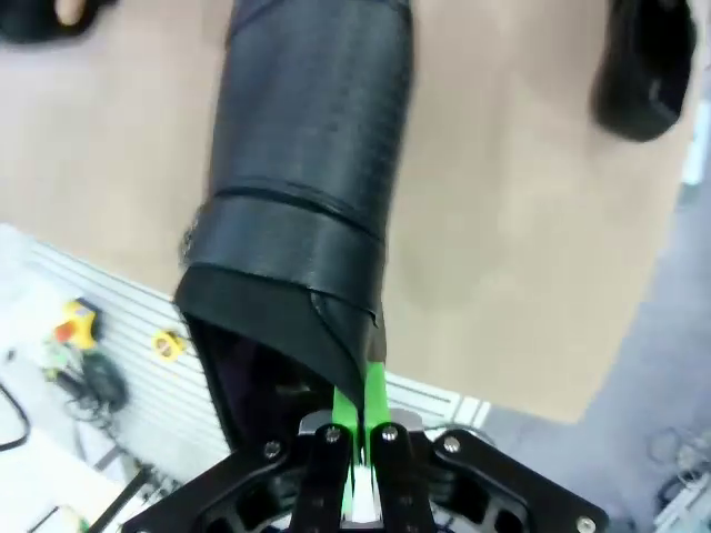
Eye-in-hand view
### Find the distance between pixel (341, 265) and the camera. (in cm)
Roughly 10.9 cm

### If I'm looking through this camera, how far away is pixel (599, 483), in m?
Roughly 1.410 m

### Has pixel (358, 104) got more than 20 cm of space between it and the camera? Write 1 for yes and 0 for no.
0

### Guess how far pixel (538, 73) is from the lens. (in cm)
Roughly 30.2 cm

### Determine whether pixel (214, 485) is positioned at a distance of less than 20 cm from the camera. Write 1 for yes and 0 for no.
1

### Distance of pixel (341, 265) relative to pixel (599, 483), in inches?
Roughly 76.8 in

